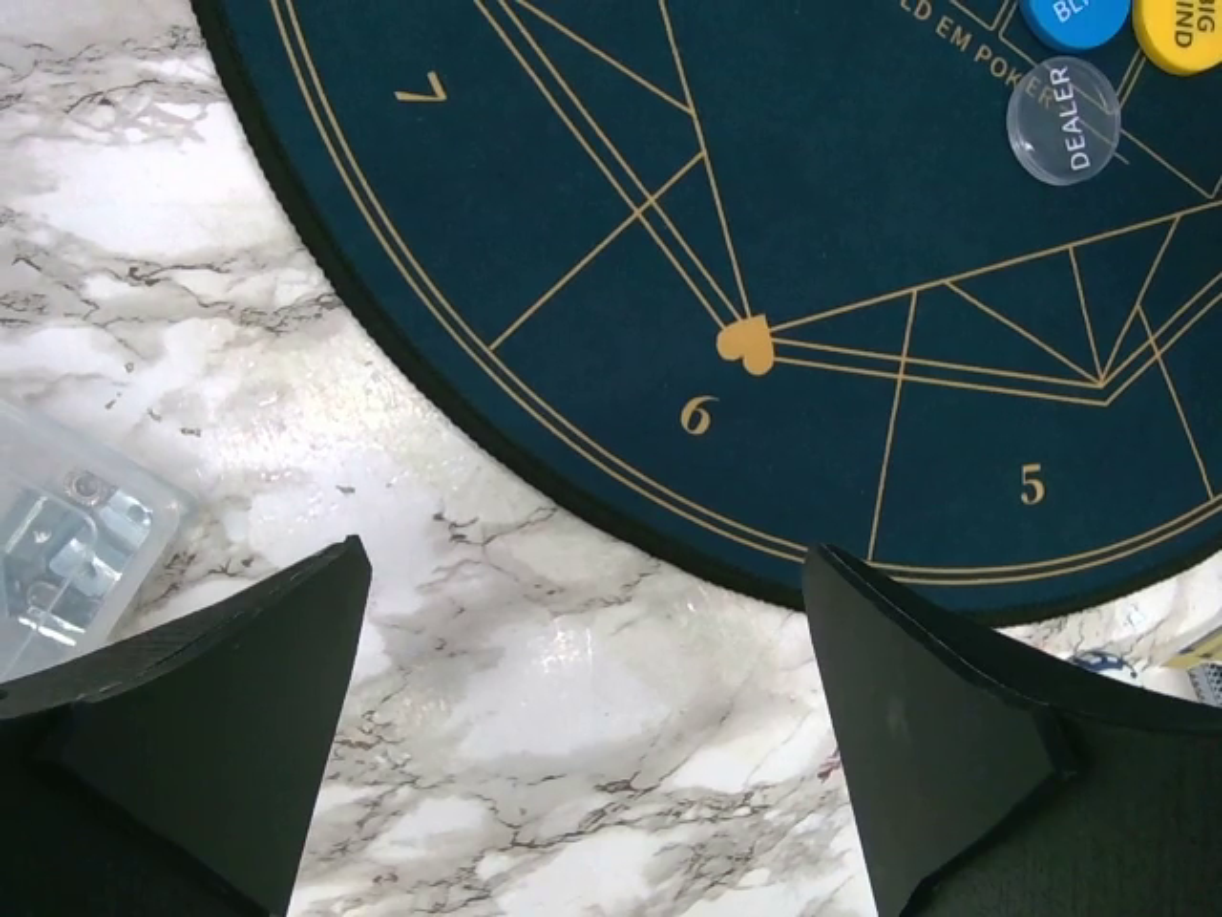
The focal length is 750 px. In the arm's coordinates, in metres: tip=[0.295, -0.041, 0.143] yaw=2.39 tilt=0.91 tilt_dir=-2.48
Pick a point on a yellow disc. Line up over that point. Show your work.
Yellow disc: pixel (1177, 29)
Where the gripper would land: (531, 525)
Error right in the image: about 0.268 m
Error up in the image: about 0.204 m
Image right, in the arm's axes = (cos(yaw), sin(yaw)) = (cos(2.39), sin(2.39)) = (-0.731, 0.683)
Image up, in the arm's axes = (-sin(yaw), cos(yaw)) = (-0.683, -0.731)
Move = error right * image right + error up * image up = 0.268 * (-0.731, 0.683) + 0.204 * (-0.683, -0.731) = (-0.335, 0.034) m
New position = tip + move = (0.295, -0.041) + (-0.335, 0.034) = (-0.040, -0.007) m
Distance to move = sqrt((-0.335)^2 + 0.034^2) = 0.337 m
Lined up to begin with (within 0.02 m)? 0.337 >= 0.02, so no
